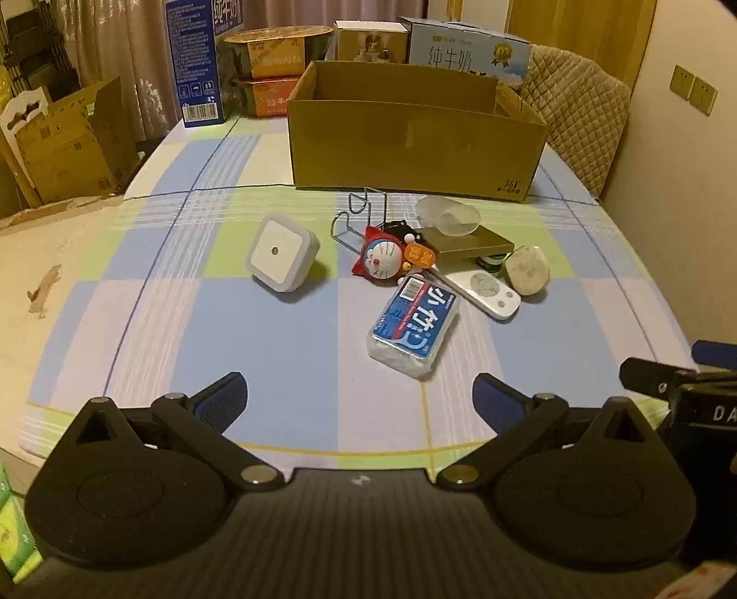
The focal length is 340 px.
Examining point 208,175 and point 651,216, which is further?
point 651,216

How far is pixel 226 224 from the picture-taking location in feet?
1.308

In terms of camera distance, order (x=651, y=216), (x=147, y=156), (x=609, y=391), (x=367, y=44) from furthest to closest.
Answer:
(x=147, y=156) → (x=651, y=216) → (x=367, y=44) → (x=609, y=391)

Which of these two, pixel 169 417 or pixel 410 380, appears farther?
pixel 410 380

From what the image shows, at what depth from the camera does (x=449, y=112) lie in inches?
13.84

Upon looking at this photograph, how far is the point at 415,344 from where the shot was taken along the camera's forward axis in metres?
0.265

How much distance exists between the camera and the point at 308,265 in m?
0.322

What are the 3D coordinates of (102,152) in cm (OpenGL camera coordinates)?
(-87.6, 47.6, -85.0)

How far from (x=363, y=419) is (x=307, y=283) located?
14.9cm

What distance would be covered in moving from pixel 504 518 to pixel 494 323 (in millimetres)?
292

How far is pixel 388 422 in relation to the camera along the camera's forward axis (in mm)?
254

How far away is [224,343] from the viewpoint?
29.1cm

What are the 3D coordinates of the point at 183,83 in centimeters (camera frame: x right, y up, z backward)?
(-33.8, 39.8, -50.3)

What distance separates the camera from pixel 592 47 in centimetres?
59.2

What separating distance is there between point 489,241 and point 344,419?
0.762 feet

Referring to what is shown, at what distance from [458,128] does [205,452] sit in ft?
1.352

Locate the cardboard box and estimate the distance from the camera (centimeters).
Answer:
(415, 143), 38.9 centimeters

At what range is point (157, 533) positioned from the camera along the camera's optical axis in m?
0.038
